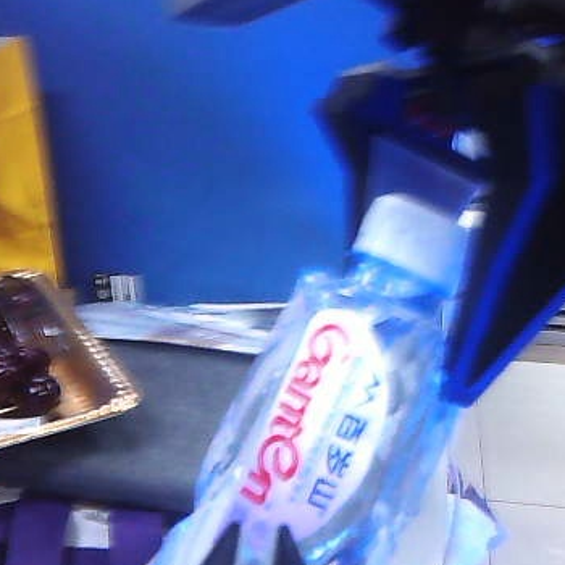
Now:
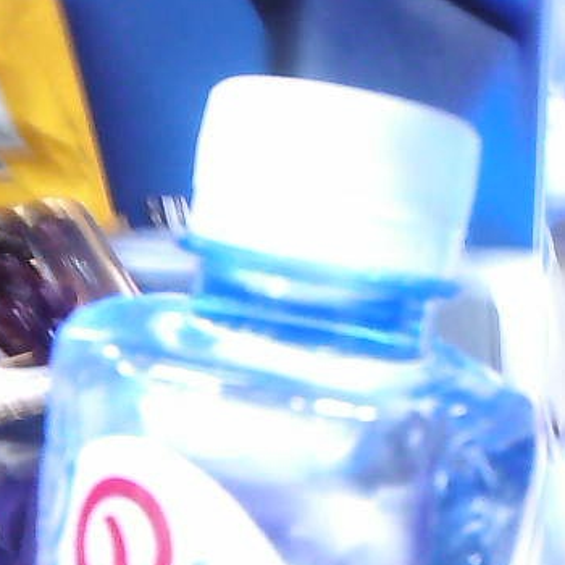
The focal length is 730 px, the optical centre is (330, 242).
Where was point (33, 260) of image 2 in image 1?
[7, 326]
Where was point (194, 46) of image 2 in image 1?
[156, 143]
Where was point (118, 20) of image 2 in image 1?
[88, 117]
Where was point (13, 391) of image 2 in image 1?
[9, 436]
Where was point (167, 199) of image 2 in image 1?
[114, 277]
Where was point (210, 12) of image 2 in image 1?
[173, 116]
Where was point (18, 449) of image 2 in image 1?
[2, 493]
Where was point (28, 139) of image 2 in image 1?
out of view
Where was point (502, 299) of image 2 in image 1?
hidden
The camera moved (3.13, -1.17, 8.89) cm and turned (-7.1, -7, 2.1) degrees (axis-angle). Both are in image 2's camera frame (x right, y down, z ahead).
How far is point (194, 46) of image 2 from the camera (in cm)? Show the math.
In image 1: (156, 143)
Lens distortion: small
Without the rotation = (156, 143) rotated by (7.1, 7, -2.1) degrees = (240, 57)
Disparity in x = 240 - 194 = 46 px
Pixels from centre = 240 - 330 = -90 px
Depth = (focal length * move right - pixels from centre * move ahead) / disparity = (730 * 3.13 - (-90) * 8.89) / 46 = (2284.9 - (-800.1)) / 46 = 3085 / 46 = 67.1 cm
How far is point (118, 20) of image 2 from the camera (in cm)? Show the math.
In image 1: (88, 117)
Lens distortion: small
Without the rotation = (88, 117) rotated by (7.1, 7, -2.1) degrees = (172, 35)
Disparity in x = 172 - 118 = 54 px
Pixels from centre = 172 - 330 = -158 px
Depth = (focal length * move right - pixels from centre * move ahead) / disparity = (730 * 3.13 - (-158) * 8.89) / 54 = (2284.9 - (-1404.62)) / 54 = 3689.52 / 54 = 68.3 cm
